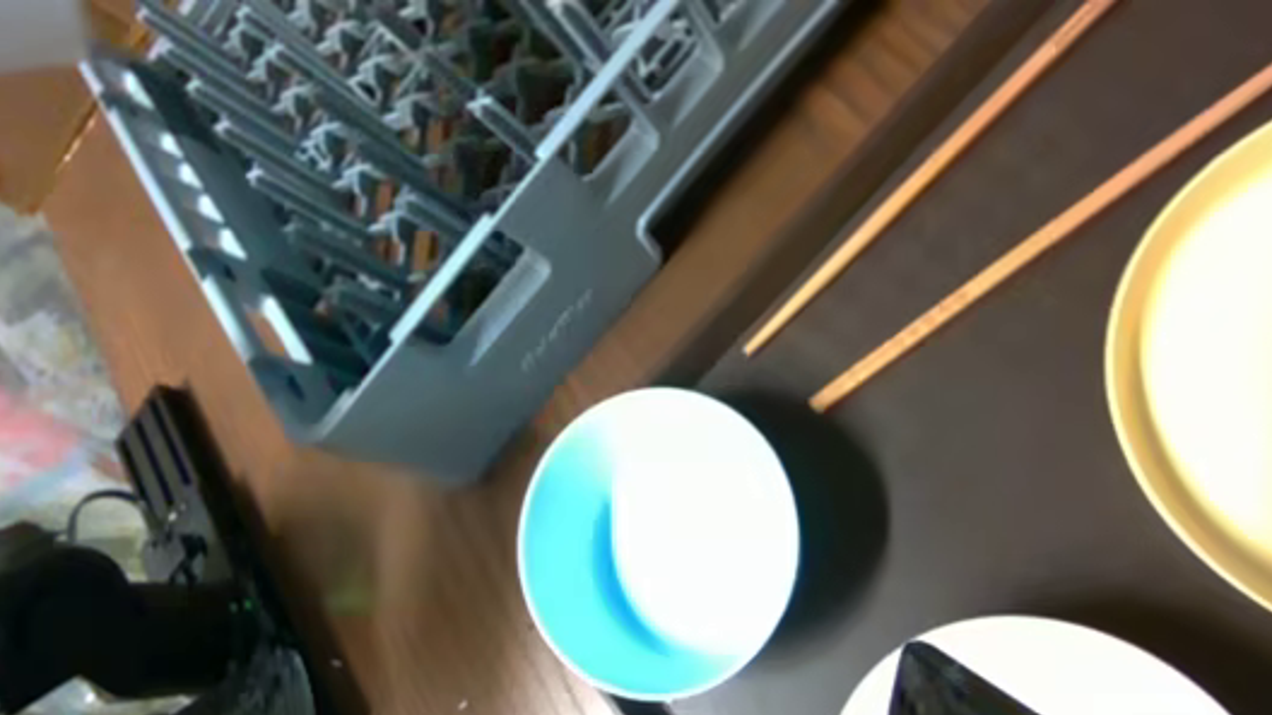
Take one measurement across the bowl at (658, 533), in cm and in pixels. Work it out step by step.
Real size ≈ 11.9 cm
Edge pixels: (658, 388), (658, 699)
Size in the image = 699 - 388 = 311 px
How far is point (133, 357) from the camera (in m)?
0.615
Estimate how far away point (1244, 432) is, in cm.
25.0
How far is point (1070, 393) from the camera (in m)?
0.281
